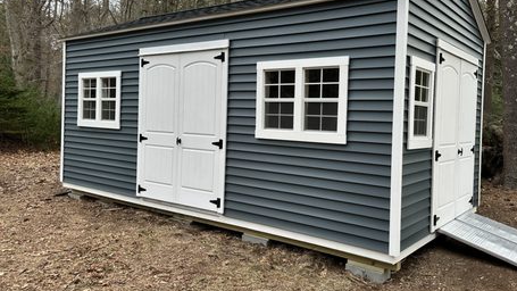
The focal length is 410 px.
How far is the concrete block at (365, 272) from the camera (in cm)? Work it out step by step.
Edges: (345, 267), (389, 278)
True size ≈ 40.4 cm
Apparent size = √((389 − 345)² + (278 − 267)²) = 45 px
Distance = focal length × true size / apparent size = 410 × 40.4 / 45 = 368.1 cm
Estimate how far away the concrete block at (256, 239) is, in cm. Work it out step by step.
Edges: (241, 236), (268, 243)
True size ≈ 30.2 cm
Apparent size = √((268 − 241)² + (243 − 236)²) = 28 px
Distance = focal length × true size / apparent size = 410 × 30.2 / 28 = 442.2 cm
